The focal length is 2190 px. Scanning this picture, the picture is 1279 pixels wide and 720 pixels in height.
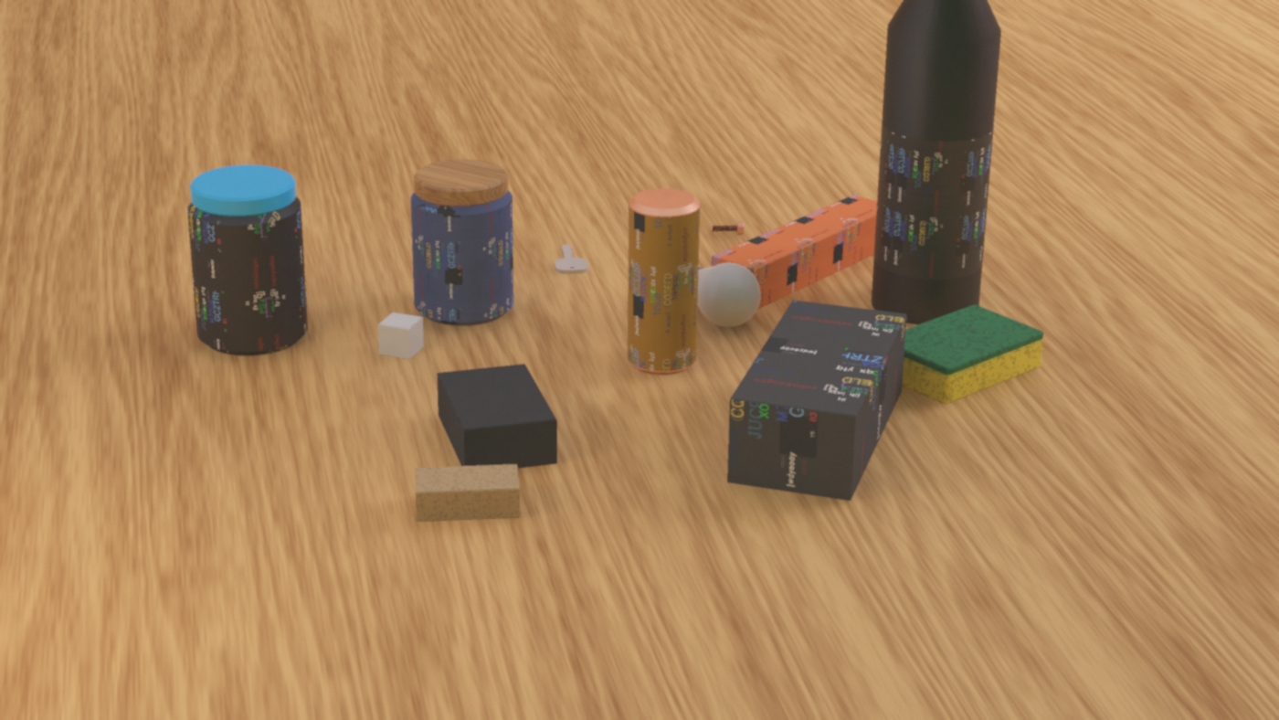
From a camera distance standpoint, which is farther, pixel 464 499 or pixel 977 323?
pixel 977 323

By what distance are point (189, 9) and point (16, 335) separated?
97.3cm

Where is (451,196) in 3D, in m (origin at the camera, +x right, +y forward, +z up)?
(-0.146, 1.697, 0.126)

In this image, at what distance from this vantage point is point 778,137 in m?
2.189

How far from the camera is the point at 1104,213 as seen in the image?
199.9cm

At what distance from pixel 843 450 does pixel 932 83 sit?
0.355m

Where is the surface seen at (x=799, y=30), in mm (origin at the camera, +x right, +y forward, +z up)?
(187, 2550, 384)

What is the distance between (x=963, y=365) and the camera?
1.616 metres

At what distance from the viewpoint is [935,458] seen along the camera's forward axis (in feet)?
5.051

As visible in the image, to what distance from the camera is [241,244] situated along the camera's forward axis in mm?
1642

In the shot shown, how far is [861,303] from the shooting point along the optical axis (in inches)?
70.71

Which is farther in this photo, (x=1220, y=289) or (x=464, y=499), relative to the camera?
(x=1220, y=289)

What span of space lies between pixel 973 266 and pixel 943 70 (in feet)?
0.558

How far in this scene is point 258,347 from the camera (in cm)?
167.8

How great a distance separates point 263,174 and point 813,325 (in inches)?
17.34

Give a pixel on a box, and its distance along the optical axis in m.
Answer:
(807, 248), 1.812 m

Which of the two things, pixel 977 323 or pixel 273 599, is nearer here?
pixel 273 599

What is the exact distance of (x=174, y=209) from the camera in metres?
1.979
